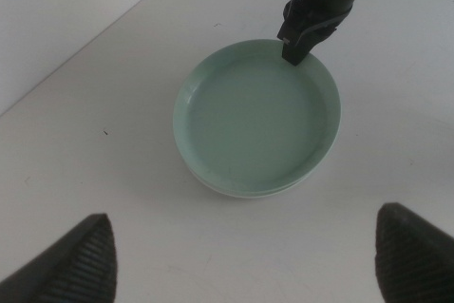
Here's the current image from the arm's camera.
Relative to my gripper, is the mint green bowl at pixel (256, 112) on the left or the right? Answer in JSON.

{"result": "right"}

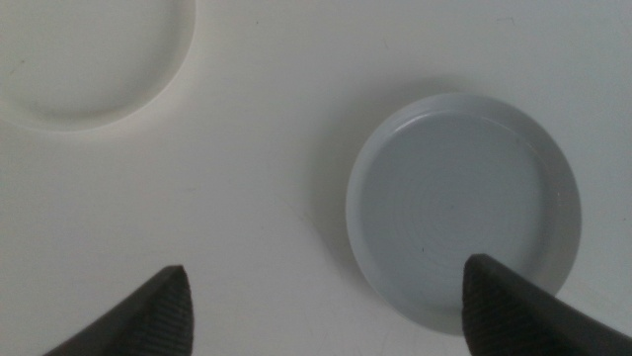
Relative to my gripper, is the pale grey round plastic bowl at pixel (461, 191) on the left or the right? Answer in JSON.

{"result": "right"}

